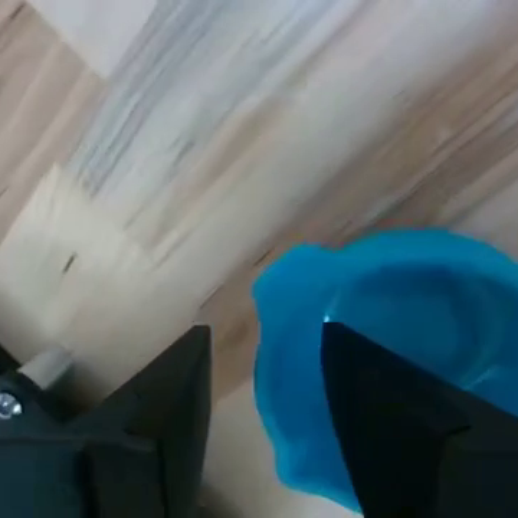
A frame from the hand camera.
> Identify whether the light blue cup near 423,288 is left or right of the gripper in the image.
Right.
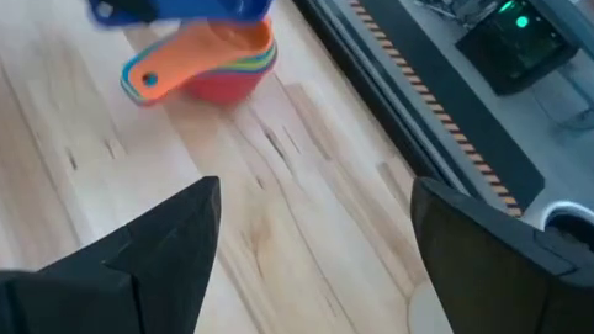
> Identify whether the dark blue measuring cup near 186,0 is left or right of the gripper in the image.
Left.
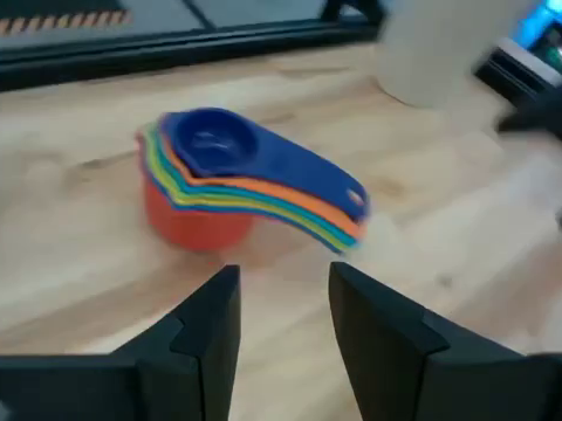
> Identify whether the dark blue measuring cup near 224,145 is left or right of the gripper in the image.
Left.
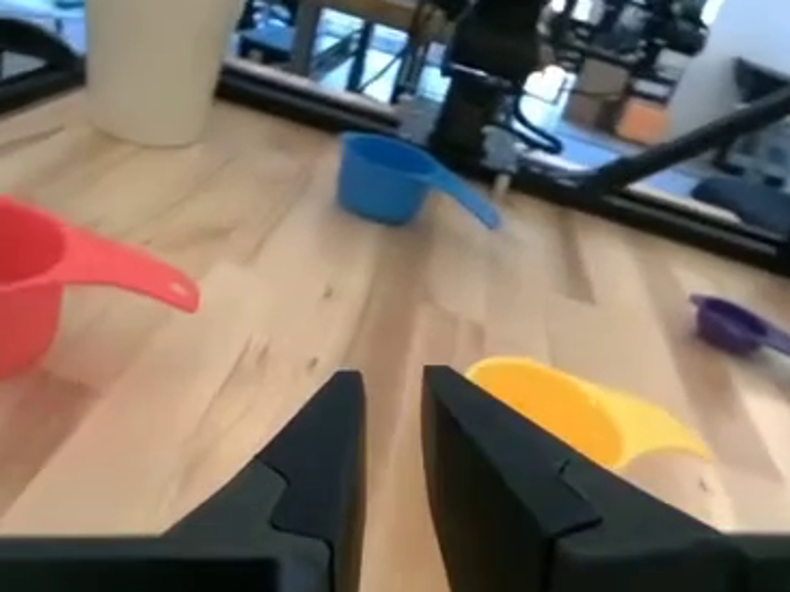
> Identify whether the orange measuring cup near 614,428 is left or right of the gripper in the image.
Right.
